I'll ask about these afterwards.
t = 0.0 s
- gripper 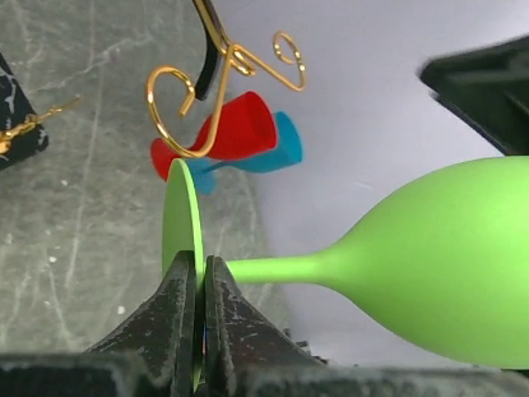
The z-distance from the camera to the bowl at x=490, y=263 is 0.163 metres.
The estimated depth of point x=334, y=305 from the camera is 0.936 metres.
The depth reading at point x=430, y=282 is 0.169 metres.
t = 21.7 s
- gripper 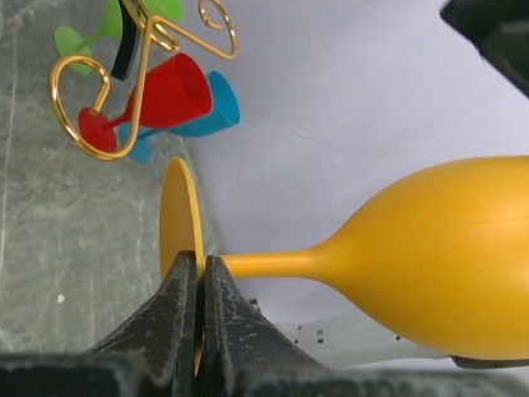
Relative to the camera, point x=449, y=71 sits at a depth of 0.820 metres.
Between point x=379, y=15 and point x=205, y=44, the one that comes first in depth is point x=205, y=44.
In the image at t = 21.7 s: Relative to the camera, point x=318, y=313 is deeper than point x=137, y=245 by 0.234 metres.
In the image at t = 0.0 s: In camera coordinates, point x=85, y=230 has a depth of 0.548 metres.
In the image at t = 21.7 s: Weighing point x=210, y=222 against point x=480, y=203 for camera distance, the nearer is point x=480, y=203.
